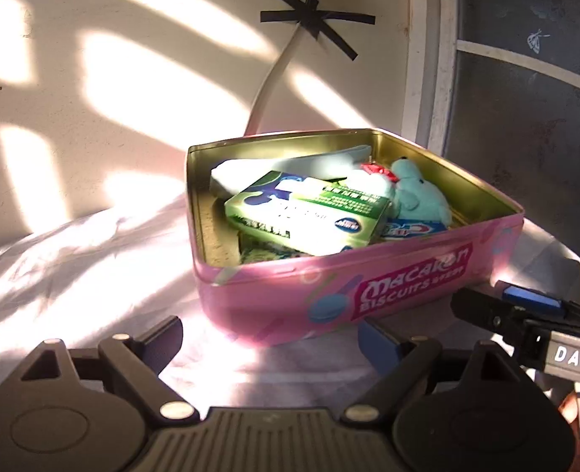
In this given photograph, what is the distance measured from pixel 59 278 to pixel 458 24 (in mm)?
785

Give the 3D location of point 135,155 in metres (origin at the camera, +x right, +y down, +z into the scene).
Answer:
(-0.217, -0.117, 0.398)

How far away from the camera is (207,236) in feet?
1.08

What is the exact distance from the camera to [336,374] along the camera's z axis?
190 mm

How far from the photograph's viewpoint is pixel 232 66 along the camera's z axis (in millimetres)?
406

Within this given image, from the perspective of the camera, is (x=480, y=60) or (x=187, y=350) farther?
(x=480, y=60)

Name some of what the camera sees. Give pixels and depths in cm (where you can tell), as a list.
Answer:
- pink biscuit tin [365,296]: 21.1 cm
- teal plush bear [415,195]: 29.2 cm
- green box [309,221]: 23.9 cm
- toothpaste box [412,231]

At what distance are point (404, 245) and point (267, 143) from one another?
30.9 centimetres

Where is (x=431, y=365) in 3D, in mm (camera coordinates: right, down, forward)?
(43, 38, 82)

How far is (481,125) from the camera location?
1.719ft

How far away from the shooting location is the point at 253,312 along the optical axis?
18.6cm

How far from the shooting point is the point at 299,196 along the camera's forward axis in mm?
269

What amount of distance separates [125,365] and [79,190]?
40.7 centimetres

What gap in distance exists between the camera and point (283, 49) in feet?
1.40

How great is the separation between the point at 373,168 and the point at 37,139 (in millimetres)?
426

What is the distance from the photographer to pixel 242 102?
44.4 centimetres

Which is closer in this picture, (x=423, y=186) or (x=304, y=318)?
(x=304, y=318)

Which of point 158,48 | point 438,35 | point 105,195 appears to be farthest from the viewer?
point 438,35
